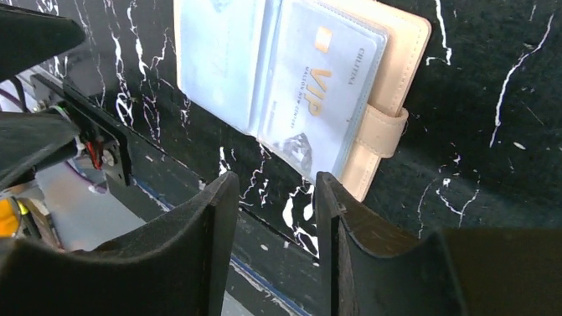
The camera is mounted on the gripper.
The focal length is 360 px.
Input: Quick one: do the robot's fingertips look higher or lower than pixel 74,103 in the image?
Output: Lower.
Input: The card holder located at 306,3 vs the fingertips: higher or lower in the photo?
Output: Higher.
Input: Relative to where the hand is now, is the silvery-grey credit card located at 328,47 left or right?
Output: Right.
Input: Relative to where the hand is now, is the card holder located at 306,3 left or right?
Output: Right.
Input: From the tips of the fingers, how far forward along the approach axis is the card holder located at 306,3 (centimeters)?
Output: 7.4 cm.
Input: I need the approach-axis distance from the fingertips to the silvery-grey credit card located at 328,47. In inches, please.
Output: 2.2 in.
